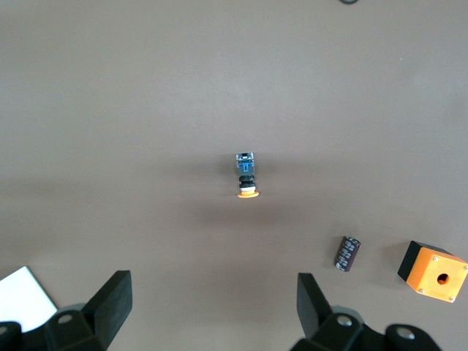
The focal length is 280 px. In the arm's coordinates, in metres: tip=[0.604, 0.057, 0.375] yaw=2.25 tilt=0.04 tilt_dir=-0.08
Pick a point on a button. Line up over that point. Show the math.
Button: at (247, 175)
Where the gripper would land: (233, 179)
Error right in the image ~ 0.025 m
Error up in the image ~ 0.010 m
Image right, in the arm's axes = (cos(yaw), sin(yaw)) = (cos(2.25), sin(2.25)) = (-0.628, 0.778)
Image up, in the arm's axes = (-sin(yaw), cos(yaw)) = (-0.778, -0.628)
Move = error right * image right + error up * image up = 0.025 * (-0.628, 0.778) + 0.010 * (-0.778, -0.628) = (-0.023, 0.013) m
New position = tip + move = (0.604, 0.057) + (-0.023, 0.013) = (0.581, 0.070) m
Distance to move = sqrt((-0.023)**2 + 0.013**2) = 0.026 m
Lined up already (within 0.02 m)? 0.026 >= 0.02, so no
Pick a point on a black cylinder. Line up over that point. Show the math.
Black cylinder: at (347, 252)
Where the gripper would land: (233, 179)
Error right in the image ~ 0.215 m
Error up in the image ~ -0.139 m
Image right, in the arm's axes = (cos(yaw), sin(yaw)) = (cos(2.25), sin(2.25)) = (-0.628, 0.778)
Image up, in the arm's axes = (-sin(yaw), cos(yaw)) = (-0.778, -0.628)
Move = error right * image right + error up * image up = 0.215 * (-0.628, 0.778) + (-0.139) * (-0.778, -0.628) = (-0.027, 0.255) m
New position = tip + move = (0.604, 0.057) + (-0.027, 0.255) = (0.577, 0.312) m
Distance to move = sqrt((-0.027)**2 + 0.255**2) = 0.256 m
Lined up already (within 0.02 m)? 0.256 >= 0.02, so no
